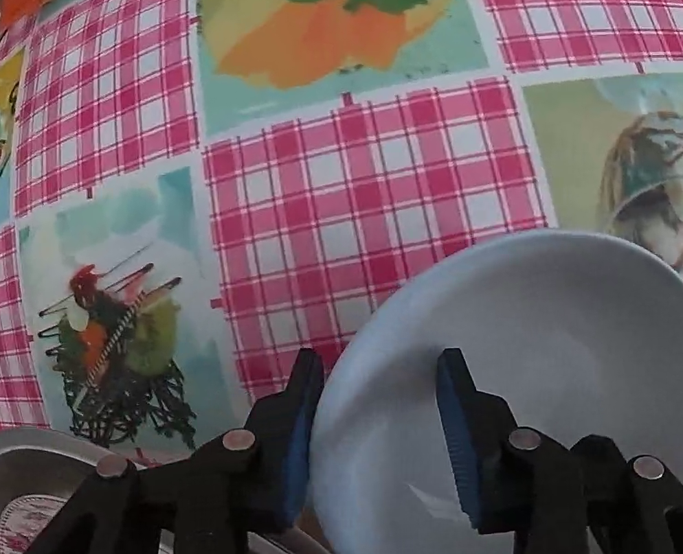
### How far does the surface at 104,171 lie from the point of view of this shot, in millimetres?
166 mm.

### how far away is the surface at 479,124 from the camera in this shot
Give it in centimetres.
14.0 cm.

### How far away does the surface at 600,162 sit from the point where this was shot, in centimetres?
13.2 cm.

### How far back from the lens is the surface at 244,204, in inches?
6.1 in.

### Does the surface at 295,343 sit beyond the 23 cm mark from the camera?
No.

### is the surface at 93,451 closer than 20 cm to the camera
Yes.

